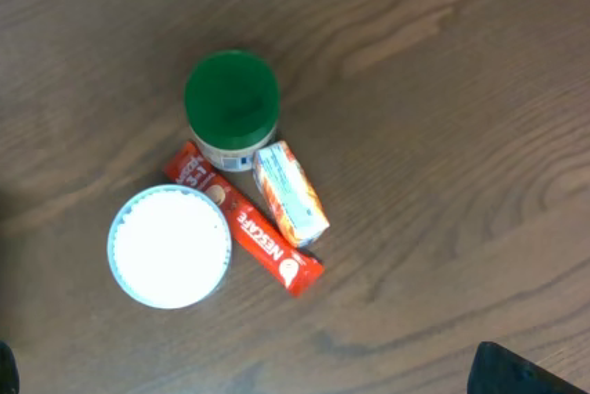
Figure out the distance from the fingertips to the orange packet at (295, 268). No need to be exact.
26 centimeters
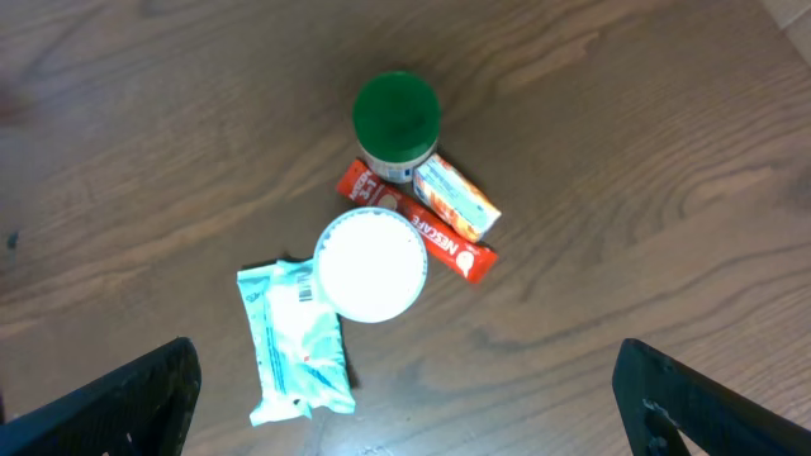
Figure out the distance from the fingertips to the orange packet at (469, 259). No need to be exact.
26 centimeters
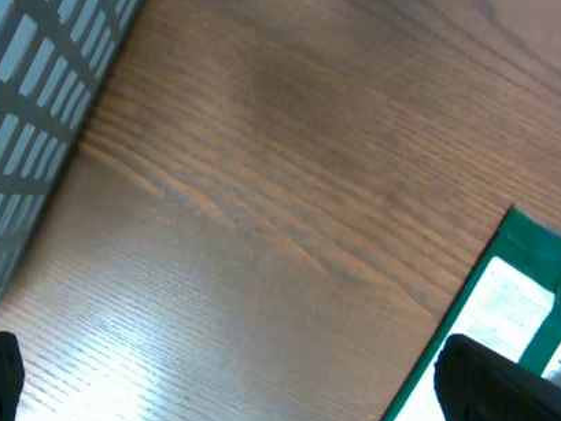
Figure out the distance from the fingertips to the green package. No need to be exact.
33 centimeters
